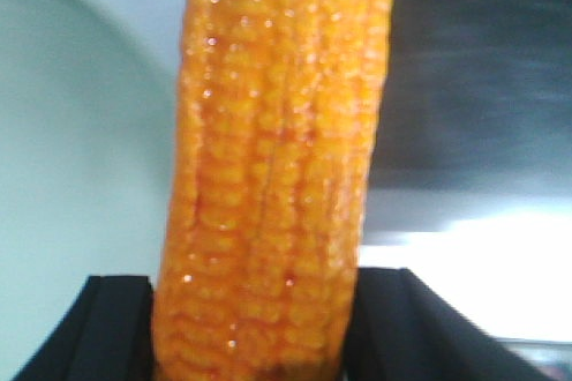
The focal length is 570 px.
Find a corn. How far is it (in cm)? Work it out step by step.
Position in the image: (283, 71)
Opposite edges: (177, 164), (366, 184)
Size in pixels = √((366 - 177)² + (184 - 164)²) = 190 px
True size ≈ 3.5 cm
Depth = focal length · true size / size in pixels = 570 · 3.5 / 190 = 10.5 cm
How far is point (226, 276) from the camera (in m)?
0.101
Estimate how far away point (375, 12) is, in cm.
10.5
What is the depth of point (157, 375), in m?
0.105
